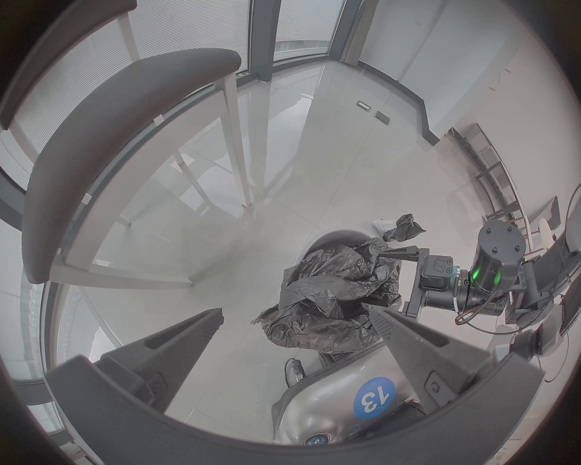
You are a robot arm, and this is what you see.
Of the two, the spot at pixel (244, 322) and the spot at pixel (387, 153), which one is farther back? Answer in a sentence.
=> The spot at pixel (387, 153) is further away.
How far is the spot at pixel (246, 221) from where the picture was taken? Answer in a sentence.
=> The camera is 52.1cm from the spot at pixel (246, 221).
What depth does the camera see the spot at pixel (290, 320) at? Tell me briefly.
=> Maybe 16.0cm.
